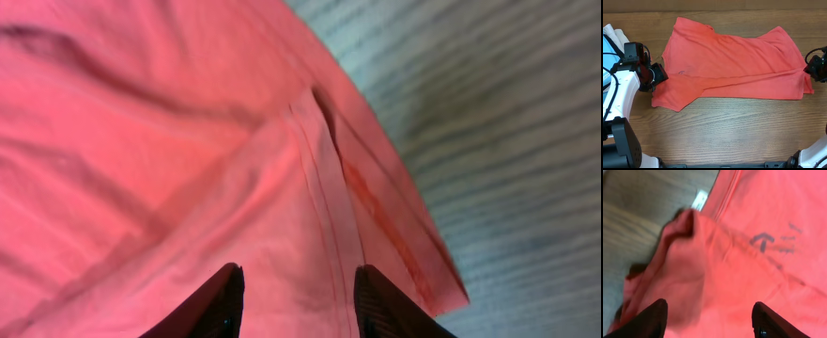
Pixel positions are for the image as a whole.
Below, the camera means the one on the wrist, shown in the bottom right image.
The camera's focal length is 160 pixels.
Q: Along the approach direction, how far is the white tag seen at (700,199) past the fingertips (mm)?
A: 98
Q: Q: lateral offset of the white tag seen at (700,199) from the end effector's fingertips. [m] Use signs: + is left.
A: +0.011
